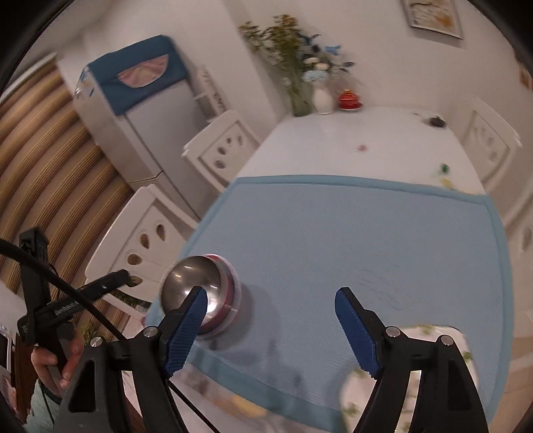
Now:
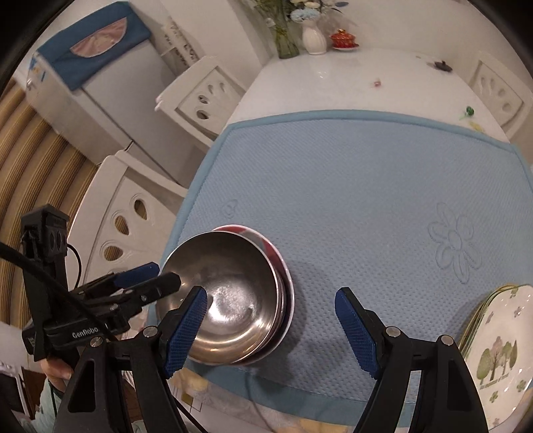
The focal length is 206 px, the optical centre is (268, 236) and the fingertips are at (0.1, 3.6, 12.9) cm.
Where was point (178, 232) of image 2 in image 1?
[185, 254]
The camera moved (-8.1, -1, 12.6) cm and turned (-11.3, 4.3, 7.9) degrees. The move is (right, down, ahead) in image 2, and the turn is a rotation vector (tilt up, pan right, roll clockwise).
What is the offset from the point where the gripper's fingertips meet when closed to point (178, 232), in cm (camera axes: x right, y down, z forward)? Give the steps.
Match in image 1: (185, 254)
Lens distortion: too large to triangulate
Depth by eye ≈ 34.0 cm
Right of the camera ≈ -15.9 cm
Down from the camera ≈ -0.7 cm
From the fingertips = (right, down, depth) - fingertips = (-15.9, -0.7, 34.0) - (0.1, 3.6, 12.9) = (-16.0, -4.3, 21.1) cm
Between the fingers? no
